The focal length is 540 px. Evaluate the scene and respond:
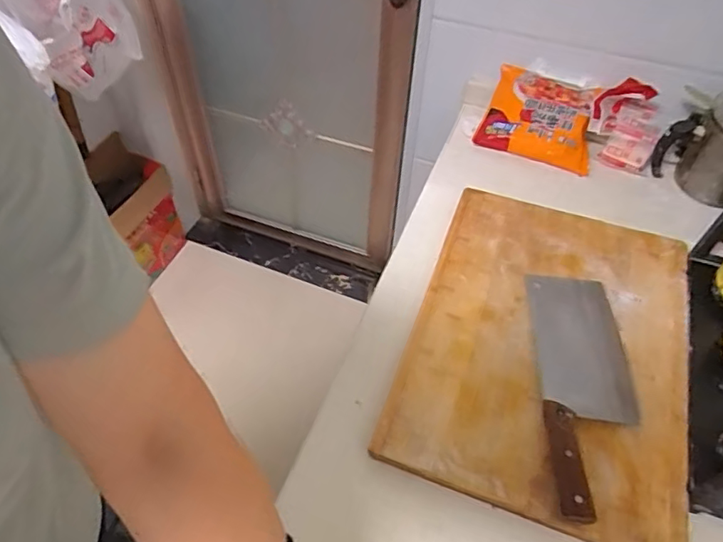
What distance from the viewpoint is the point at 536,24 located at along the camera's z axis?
1091mm

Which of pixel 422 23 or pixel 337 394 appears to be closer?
pixel 337 394

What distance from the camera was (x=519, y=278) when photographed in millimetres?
714

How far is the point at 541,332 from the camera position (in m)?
0.657

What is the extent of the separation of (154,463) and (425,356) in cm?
39.3

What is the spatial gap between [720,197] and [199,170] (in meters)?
1.344

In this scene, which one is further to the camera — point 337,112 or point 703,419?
point 337,112

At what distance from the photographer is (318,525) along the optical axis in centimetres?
53.1

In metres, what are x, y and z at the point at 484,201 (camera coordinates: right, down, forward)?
(0.181, -0.103, 0.803)

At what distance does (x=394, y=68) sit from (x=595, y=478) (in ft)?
3.096

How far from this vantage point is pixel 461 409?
604 millimetres

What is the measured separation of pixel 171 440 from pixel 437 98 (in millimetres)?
1015

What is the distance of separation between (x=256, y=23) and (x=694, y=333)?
105.9 centimetres

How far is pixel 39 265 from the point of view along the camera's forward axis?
22.3 cm

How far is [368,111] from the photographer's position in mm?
1275

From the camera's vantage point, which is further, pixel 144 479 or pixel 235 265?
pixel 235 265

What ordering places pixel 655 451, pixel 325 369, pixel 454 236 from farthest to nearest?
pixel 325 369 → pixel 454 236 → pixel 655 451

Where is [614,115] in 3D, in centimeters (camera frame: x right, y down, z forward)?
(40.1, -24.8, 86.9)

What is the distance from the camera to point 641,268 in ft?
2.409

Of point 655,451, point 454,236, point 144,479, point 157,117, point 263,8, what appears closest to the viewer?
point 144,479

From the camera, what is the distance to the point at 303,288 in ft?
5.352

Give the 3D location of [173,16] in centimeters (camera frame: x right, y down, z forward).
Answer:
(-45.4, -61.5, 126.9)

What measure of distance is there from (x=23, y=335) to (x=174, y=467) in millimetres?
114
